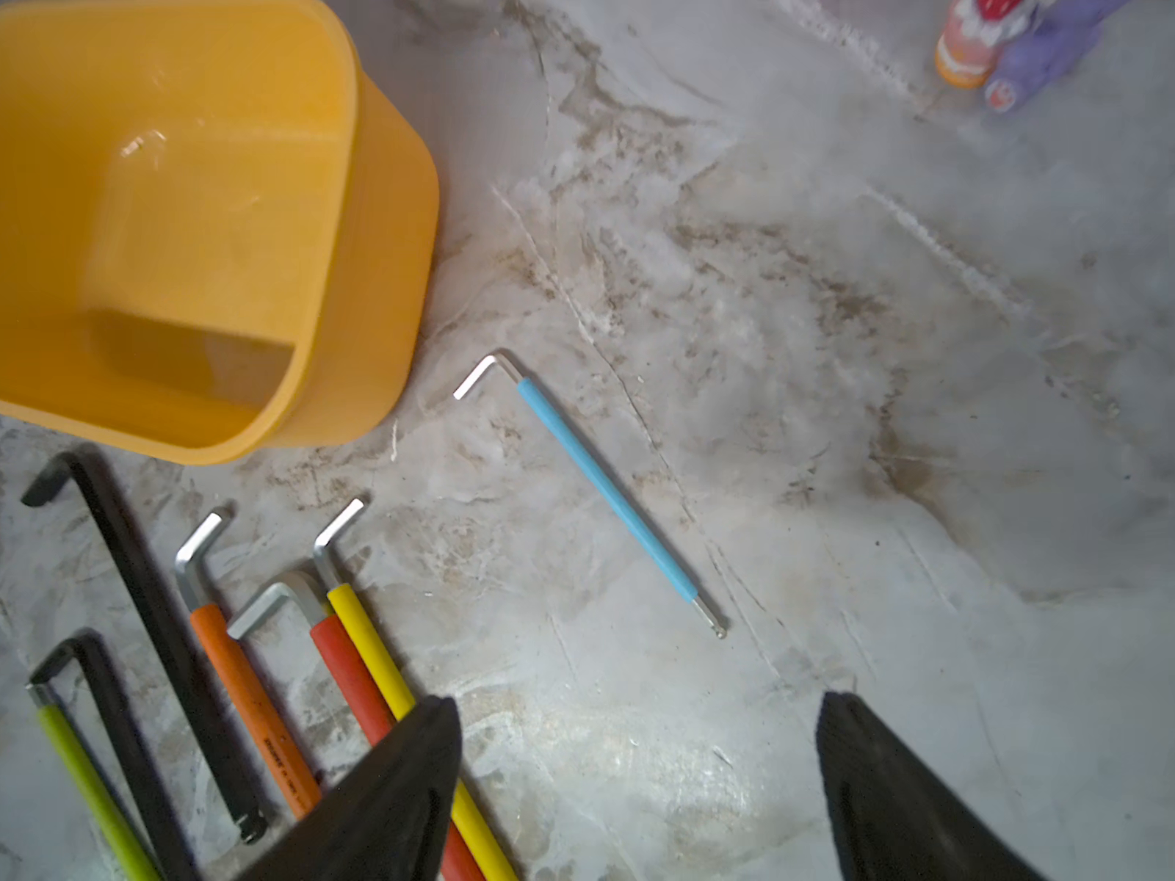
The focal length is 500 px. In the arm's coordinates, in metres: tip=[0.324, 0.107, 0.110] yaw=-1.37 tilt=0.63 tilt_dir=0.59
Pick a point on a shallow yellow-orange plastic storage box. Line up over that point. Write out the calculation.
Shallow yellow-orange plastic storage box: at (193, 178)
Going straight down, the gripper lands at: (712, 611)
Gap right in the picture ≈ -0.275 m
Gap up in the picture ≈ 0.199 m
Picture right, in the arm's axes = (cos(yaw), sin(yaw)) = (cos(-1.37), sin(-1.37)) = (0.199, -0.980)
Picture up, in the arm's axes = (-sin(yaw), cos(yaw)) = (0.980, 0.199)
Move = gap right × picture right + gap up × picture up = -0.275 × (0.199, -0.980) + 0.199 × (0.980, 0.199) = (0.140, 0.309) m
Target = tip + move = (0.324, 0.107) + (0.140, 0.309) = (0.464, 0.416) m
Length of the move = √(0.140² + 0.309²) = 0.339 m
Lined up before the move (within 0.02 m)? 0.339 ≥ 0.02, so no
